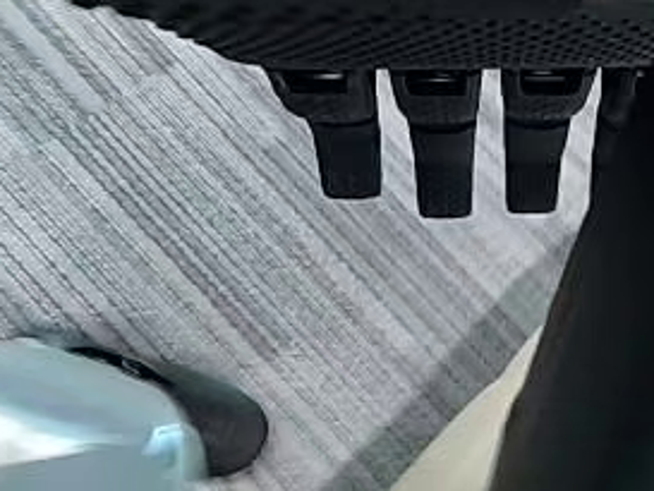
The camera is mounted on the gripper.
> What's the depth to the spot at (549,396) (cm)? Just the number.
8.1
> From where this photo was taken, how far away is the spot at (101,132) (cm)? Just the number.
63.7
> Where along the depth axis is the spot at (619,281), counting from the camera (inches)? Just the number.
2.6
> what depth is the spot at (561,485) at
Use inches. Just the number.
3.1
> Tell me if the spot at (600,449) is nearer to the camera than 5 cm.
no
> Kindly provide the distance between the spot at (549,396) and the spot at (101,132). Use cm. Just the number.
60.1
